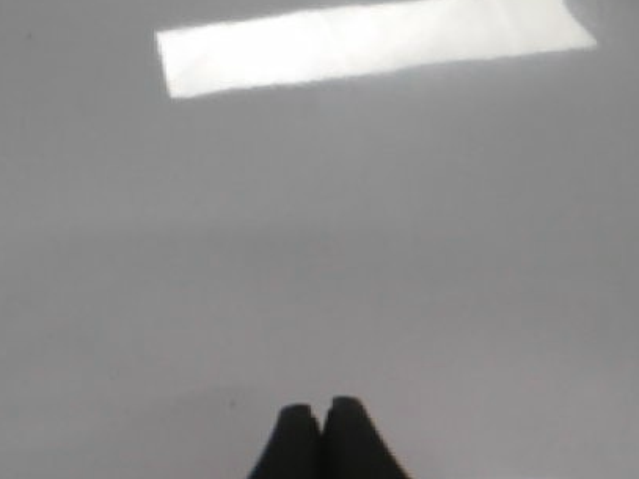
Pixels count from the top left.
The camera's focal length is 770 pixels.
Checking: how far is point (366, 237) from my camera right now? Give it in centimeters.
17.0 cm.
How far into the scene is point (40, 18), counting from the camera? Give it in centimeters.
18.3 cm.
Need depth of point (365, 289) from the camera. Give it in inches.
6.6 in.
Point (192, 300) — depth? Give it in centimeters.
16.9 cm.
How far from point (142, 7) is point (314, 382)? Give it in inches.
3.8 in.
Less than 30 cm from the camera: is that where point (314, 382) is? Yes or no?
Yes.
